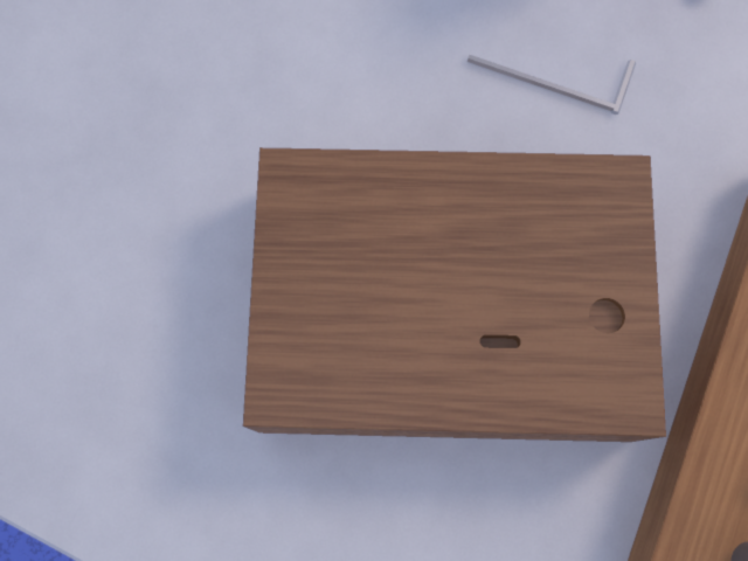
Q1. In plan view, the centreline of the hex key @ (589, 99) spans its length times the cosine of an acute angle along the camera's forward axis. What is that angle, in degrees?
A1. 67°

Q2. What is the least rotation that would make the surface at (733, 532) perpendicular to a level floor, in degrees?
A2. 90°

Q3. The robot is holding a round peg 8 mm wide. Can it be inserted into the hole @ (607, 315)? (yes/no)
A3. Yes

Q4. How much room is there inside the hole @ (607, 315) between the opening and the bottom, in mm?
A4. 5 mm

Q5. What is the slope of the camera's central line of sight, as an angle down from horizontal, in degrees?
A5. 77°

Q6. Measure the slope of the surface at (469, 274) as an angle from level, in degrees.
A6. 0°

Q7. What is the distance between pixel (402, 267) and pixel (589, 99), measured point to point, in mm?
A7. 155 mm

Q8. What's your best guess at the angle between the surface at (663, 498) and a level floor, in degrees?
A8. 90°

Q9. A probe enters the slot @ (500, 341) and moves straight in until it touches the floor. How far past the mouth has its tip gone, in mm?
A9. 9 mm

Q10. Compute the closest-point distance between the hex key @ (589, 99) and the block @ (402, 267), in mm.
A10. 44 mm

